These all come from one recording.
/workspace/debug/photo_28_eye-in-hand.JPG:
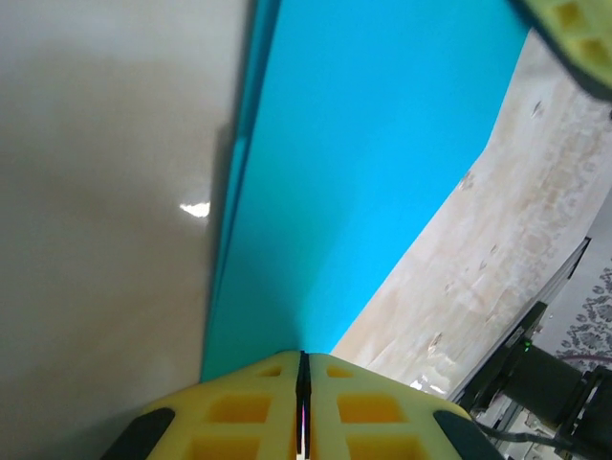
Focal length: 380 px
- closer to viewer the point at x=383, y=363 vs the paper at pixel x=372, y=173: The paper at pixel x=372, y=173
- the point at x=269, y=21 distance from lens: 5.1 cm
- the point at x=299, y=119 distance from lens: 6.2 cm
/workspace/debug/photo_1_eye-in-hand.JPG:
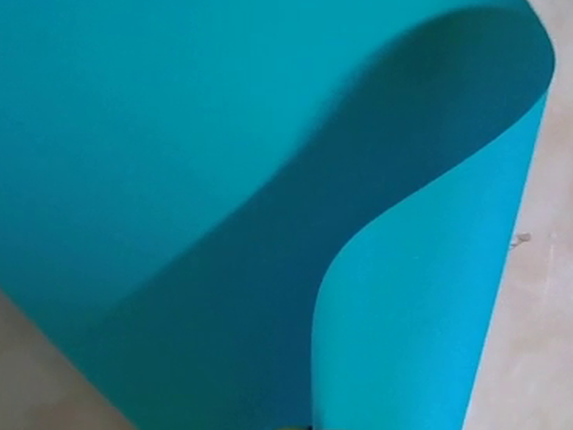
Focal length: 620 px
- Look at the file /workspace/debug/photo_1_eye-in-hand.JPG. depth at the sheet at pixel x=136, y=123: 8.3 cm
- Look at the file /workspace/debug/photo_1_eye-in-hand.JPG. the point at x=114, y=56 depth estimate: 8.1 cm
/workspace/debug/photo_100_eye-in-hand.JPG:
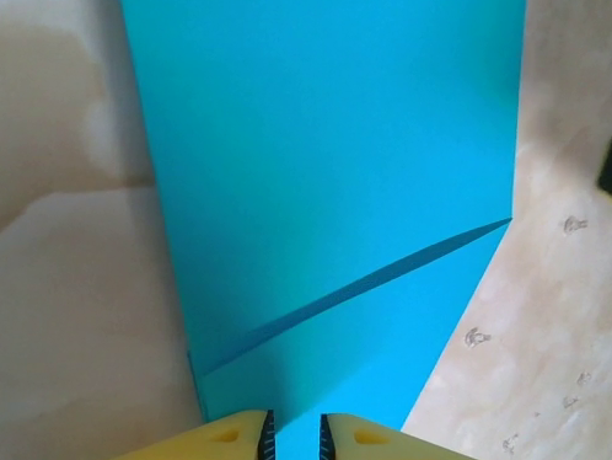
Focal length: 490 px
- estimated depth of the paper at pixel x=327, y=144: 9.5 cm
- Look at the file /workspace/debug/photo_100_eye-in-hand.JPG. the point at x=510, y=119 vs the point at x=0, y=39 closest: The point at x=0, y=39
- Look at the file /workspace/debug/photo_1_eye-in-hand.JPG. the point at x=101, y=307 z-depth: 8.5 cm
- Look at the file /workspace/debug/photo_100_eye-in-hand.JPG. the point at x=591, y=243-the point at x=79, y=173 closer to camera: The point at x=79, y=173
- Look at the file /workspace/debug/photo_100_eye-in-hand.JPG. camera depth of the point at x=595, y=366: 19.4 cm
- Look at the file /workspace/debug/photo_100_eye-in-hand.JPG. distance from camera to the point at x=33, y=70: 6.8 cm
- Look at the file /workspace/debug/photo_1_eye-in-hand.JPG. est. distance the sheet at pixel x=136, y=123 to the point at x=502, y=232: 7.0 cm
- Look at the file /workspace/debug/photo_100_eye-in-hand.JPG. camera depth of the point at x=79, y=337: 7.8 cm
